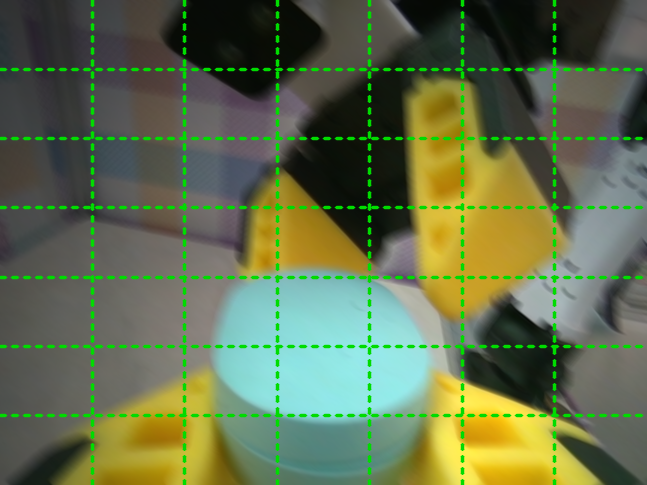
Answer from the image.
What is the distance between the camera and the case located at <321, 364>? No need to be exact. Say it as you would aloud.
Six centimetres.
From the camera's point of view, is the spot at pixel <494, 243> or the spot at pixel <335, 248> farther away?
The spot at pixel <335, 248>.
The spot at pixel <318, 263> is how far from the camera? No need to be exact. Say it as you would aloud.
Fourteen centimetres.
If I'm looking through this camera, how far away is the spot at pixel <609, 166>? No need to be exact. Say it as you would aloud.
Sixty-four centimetres.
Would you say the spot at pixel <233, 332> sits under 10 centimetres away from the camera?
Yes.
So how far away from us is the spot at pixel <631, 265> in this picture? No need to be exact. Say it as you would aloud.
Sixty-eight centimetres.
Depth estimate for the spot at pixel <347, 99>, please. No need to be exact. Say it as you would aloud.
Fourteen centimetres.
